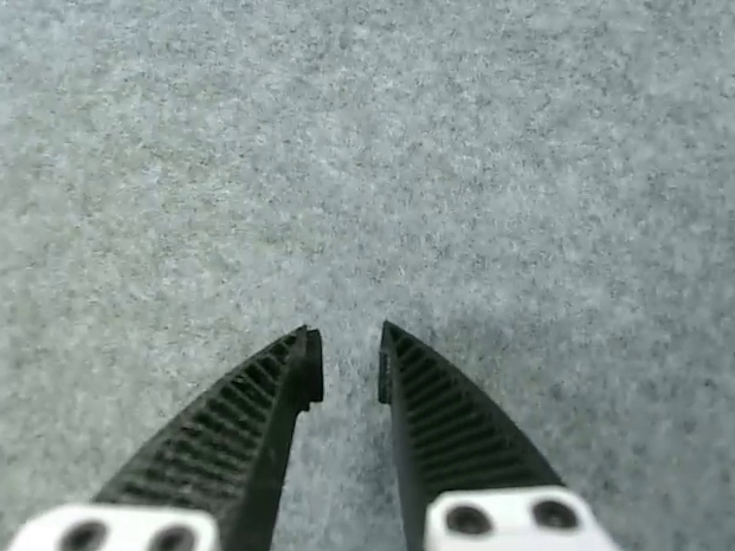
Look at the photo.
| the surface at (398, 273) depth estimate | 6.4 inches |
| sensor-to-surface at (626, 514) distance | 5.3 inches |
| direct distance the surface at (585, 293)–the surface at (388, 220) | 2.4 inches |
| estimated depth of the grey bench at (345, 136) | 7.0 inches |
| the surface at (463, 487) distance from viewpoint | 3.3 inches |
